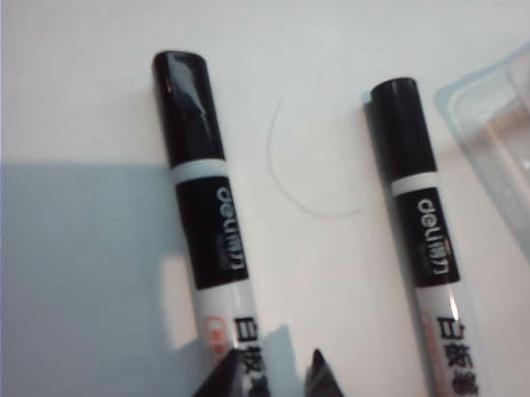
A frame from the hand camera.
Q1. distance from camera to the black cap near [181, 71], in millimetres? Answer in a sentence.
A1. Along the camera's viewing axis, the black cap near [181, 71] is 116 millimetres out.

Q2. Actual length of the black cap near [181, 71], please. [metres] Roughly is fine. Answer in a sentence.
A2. In the real world, the longest dimension of the black cap near [181, 71] is about 0.03 metres.

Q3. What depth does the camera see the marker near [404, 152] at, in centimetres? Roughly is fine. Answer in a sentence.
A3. Relative to the camera, the marker near [404, 152] sits at a depth of 13 centimetres.

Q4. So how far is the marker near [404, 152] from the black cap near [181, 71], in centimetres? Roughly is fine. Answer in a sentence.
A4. The 3D distance between the marker near [404, 152] and the black cap near [181, 71] comes to 7 centimetres.

